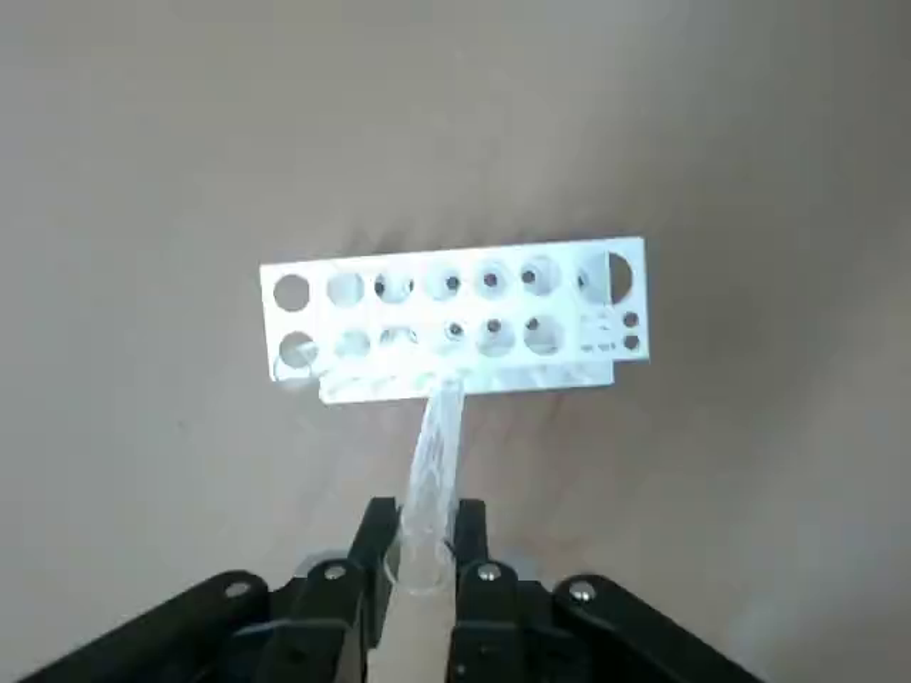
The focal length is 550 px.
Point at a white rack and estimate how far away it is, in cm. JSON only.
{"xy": [456, 313], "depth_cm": 31.0}
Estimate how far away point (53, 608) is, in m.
0.46
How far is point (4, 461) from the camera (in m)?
0.45
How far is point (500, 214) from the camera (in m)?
0.40
